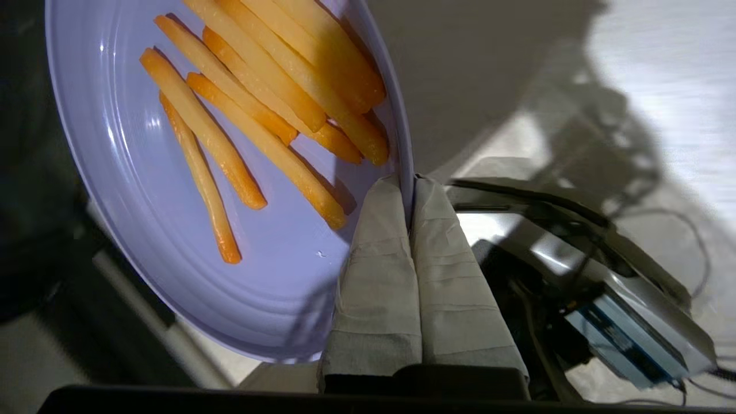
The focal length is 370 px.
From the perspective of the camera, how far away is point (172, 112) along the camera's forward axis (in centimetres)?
17.7

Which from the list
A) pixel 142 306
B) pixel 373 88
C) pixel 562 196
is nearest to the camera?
pixel 373 88

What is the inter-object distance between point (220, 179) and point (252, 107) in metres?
0.048

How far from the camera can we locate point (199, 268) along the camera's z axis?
19.3 cm

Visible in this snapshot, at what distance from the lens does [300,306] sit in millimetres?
169

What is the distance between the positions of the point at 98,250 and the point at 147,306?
0.075m

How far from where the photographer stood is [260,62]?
5.41 inches

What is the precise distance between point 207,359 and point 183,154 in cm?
26.6

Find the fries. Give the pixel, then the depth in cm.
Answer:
(259,115), 14.8 cm

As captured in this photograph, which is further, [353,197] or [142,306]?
[142,306]

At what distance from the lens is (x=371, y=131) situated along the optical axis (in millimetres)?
130

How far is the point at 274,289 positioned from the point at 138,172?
9.8cm

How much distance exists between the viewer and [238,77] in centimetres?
14.7

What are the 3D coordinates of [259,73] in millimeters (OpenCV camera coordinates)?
(-43, -51, 140)

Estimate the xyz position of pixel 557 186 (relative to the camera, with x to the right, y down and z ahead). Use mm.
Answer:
(94, -11, 187)

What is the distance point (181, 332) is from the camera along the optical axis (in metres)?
0.375

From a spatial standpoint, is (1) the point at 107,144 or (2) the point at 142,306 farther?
(2) the point at 142,306

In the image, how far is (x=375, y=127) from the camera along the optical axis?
5.16 inches
